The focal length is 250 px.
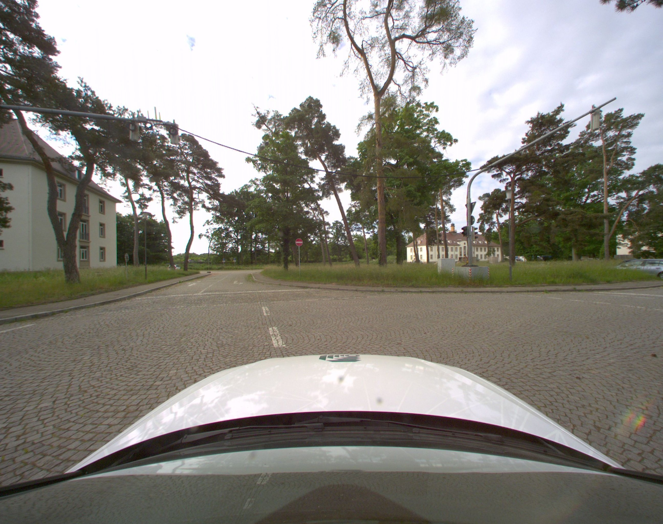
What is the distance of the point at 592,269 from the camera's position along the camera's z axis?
1485 cm

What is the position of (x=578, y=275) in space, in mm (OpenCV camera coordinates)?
(14147, 853, 14479)

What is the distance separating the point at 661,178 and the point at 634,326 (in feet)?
232

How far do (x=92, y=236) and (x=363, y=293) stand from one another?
138 ft

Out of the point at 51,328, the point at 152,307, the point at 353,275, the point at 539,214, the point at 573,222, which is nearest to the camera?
the point at 51,328

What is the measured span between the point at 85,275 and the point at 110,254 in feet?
103

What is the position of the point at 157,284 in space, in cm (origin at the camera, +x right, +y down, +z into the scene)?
(-1331, 175, 1845)

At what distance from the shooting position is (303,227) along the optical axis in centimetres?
2344

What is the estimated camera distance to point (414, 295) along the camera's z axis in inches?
438

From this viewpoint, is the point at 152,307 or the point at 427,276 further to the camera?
the point at 427,276

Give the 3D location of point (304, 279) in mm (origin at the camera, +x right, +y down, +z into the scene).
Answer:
(-2403, 1402, 18534)

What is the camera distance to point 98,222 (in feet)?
119

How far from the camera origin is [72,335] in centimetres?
531

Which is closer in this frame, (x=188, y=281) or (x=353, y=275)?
(x=353, y=275)

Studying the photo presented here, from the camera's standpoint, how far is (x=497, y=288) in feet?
42.9

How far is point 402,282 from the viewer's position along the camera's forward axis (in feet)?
48.3

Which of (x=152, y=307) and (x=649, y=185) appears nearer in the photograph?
(x=152, y=307)

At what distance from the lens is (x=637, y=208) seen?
5040 centimetres

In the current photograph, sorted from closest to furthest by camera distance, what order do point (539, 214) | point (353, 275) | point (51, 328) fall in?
1. point (51, 328)
2. point (353, 275)
3. point (539, 214)

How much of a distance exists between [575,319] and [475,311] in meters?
2.11

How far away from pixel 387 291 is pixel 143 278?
18.7 metres

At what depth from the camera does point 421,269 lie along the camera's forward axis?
1538 cm

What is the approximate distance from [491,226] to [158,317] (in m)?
82.1
